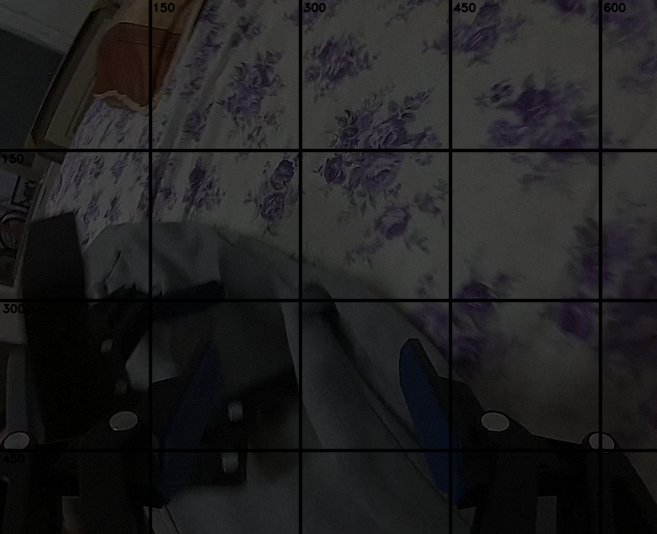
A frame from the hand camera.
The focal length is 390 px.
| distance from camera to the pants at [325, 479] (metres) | 0.173 |
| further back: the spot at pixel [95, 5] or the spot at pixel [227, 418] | spot at pixel [95, 5] |
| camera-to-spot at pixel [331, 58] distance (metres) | 0.250 |
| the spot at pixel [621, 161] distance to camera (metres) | 0.128 |
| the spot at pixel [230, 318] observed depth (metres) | 0.249 |
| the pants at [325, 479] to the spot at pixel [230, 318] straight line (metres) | 0.123 |
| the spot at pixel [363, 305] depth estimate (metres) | 0.172 |
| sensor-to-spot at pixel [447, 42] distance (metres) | 0.189 |
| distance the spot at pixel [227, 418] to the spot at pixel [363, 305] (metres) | 0.081 |
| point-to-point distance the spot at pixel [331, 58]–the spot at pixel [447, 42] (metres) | 0.093 |
